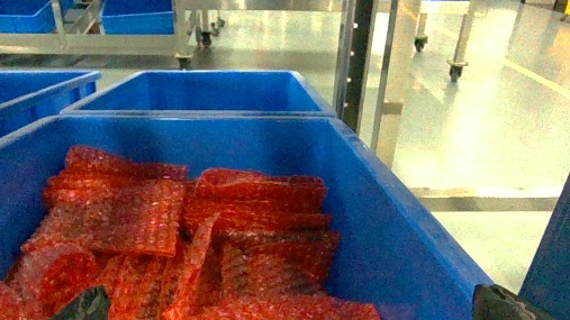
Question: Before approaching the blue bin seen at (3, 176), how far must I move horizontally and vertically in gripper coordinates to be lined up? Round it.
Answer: Left by 9 in; down by 5 in.

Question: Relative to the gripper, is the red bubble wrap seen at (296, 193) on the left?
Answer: No.

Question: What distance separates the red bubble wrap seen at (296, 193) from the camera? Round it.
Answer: About 19 in.

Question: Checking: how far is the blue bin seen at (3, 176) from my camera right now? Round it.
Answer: About 16 in.

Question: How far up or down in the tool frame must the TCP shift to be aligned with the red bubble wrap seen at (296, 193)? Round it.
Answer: Down by 6 in.

